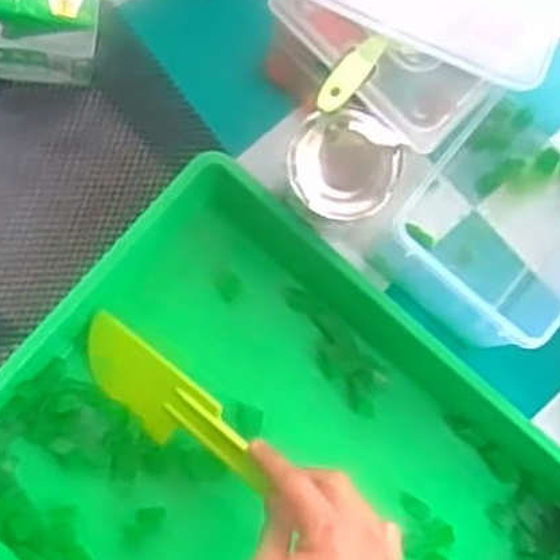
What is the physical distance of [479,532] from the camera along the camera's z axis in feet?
2.263

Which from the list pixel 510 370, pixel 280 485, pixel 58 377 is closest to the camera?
pixel 280 485

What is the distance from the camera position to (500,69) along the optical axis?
2.138 feet

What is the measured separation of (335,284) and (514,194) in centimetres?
17.0

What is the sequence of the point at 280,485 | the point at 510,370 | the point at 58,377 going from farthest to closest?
the point at 510,370, the point at 58,377, the point at 280,485

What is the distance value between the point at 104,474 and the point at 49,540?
0.180 feet

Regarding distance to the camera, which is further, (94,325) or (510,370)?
(510,370)

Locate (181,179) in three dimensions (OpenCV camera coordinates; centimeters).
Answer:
(-6.7, -6.7, 66.4)

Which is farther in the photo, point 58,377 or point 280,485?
point 58,377

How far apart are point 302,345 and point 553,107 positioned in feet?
0.882

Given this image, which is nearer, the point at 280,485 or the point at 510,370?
the point at 280,485

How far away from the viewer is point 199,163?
66.8cm

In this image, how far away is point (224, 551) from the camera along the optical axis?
0.662 meters

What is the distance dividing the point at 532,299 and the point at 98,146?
0.332 meters

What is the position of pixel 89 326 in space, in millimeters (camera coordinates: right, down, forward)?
(-127, 31, 654)

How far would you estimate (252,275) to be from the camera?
701 millimetres

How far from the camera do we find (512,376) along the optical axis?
731mm

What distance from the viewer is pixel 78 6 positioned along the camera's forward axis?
0.615 meters

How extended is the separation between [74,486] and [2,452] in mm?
53

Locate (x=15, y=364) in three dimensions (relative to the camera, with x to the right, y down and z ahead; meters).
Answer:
(-0.167, 0.053, 0.614)

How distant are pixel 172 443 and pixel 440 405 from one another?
0.622ft

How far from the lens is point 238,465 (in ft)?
2.090

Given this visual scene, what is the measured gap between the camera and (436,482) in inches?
27.35
